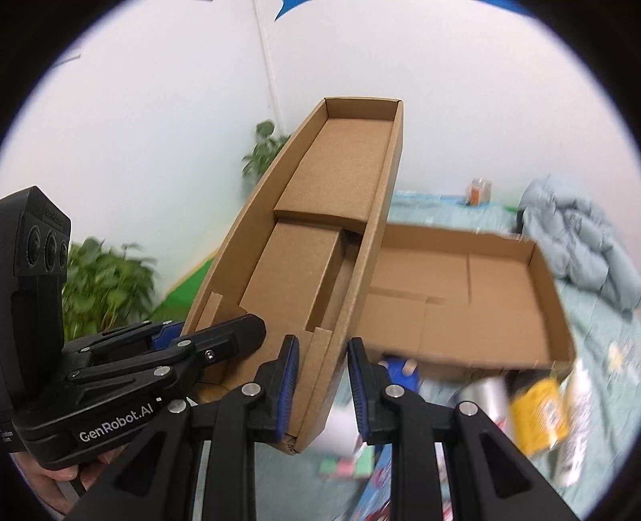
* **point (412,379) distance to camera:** 28.5 cm
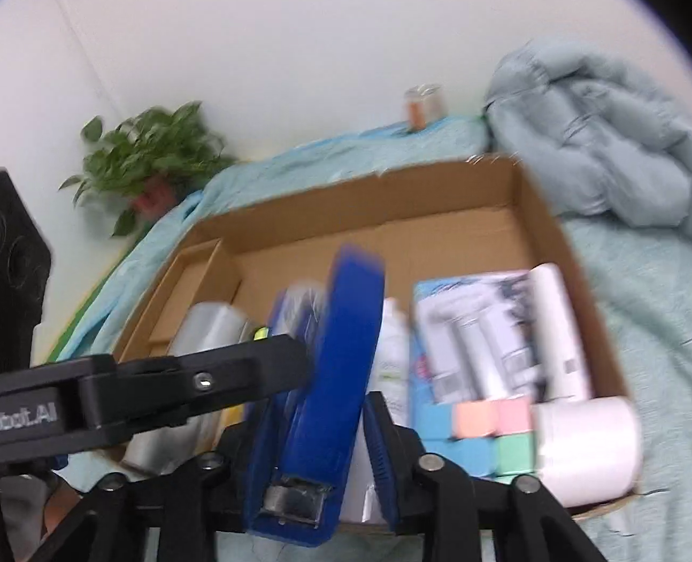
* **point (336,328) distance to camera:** 12.2 cm
